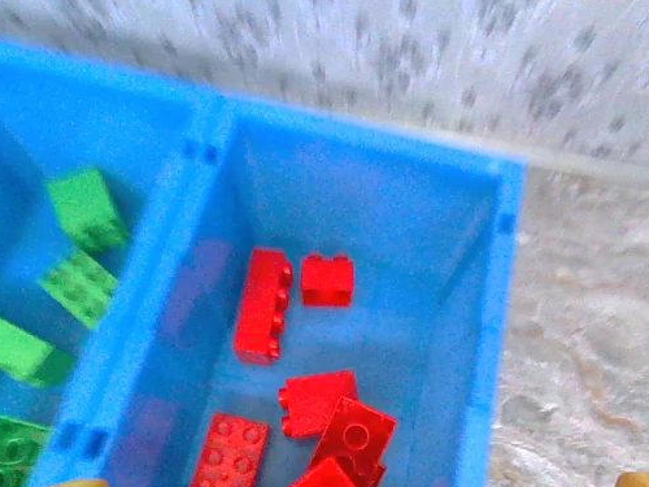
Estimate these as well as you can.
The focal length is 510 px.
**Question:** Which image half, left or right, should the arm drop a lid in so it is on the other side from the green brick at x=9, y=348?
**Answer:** Right.

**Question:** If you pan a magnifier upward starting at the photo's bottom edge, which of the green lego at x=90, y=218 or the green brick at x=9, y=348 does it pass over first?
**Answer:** The green brick.

